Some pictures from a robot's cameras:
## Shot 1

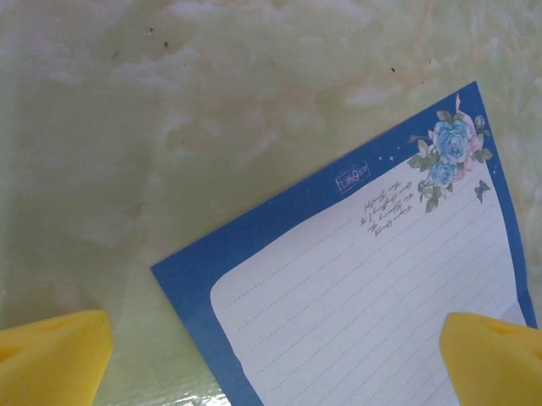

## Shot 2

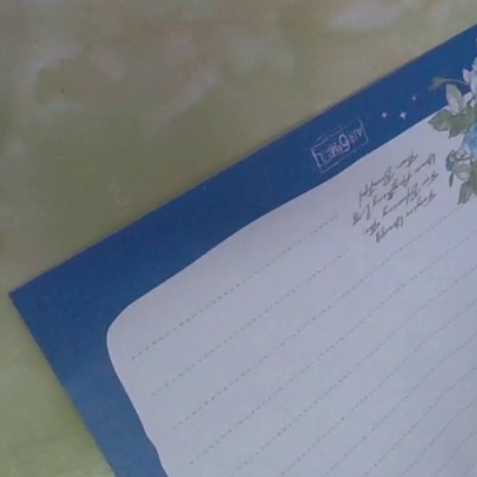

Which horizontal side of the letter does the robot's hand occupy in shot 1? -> left
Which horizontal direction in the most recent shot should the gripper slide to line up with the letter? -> right
